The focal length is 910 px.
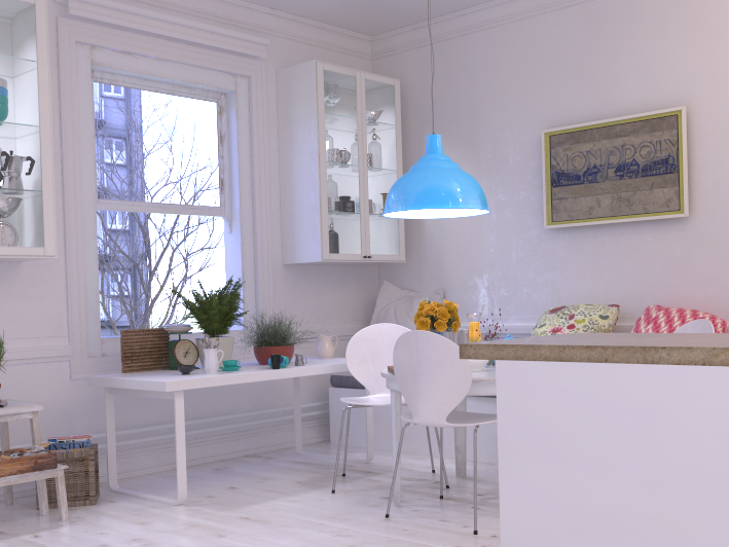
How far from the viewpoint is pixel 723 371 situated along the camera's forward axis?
2.10 metres

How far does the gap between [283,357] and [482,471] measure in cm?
128

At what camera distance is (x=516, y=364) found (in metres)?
2.52

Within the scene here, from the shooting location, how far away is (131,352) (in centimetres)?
506

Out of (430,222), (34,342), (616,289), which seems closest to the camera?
(34,342)

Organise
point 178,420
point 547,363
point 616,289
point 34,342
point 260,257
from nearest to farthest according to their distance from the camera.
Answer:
point 547,363 → point 178,420 → point 34,342 → point 616,289 → point 260,257

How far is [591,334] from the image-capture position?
2957mm

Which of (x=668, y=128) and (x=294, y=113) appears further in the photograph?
(x=294, y=113)

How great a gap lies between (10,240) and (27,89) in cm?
75

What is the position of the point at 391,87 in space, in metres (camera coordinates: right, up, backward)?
(0.19, 1.31, -6.52)

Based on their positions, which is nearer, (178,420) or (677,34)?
(178,420)

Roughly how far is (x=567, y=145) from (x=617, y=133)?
35 cm

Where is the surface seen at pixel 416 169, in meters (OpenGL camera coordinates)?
(0.27, 0.53, -4.63)

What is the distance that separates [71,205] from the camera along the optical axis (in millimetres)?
5188

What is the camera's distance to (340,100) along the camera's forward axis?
616 centimetres

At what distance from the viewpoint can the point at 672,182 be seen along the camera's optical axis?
518 cm

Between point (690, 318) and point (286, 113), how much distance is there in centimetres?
296

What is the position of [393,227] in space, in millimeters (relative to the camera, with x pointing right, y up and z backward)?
(206, 323, -6477)

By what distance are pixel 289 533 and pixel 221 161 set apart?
297 centimetres

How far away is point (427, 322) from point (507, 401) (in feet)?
6.05

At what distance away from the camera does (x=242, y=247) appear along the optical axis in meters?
6.07

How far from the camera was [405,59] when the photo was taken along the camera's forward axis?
22.1 ft

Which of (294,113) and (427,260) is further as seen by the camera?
(427,260)
